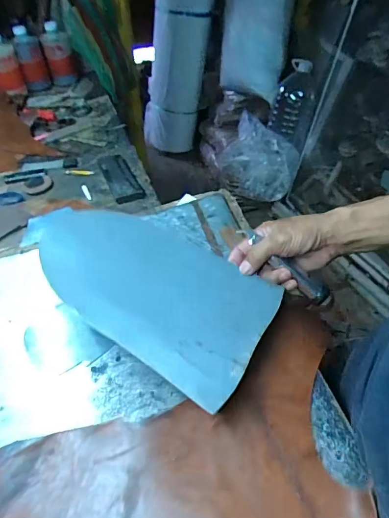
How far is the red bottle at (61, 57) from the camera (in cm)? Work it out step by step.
Edges: (48, 20), (70, 86)
Real size: about 18.6 cm
Apparent size = sqrt((70 - 48)^2 + (86 - 20)^2) = 70 px
Focal length: about 390 px
Depth = focal length * real size / apparent size = 390 * 18.6 / 70 = 103.6 cm
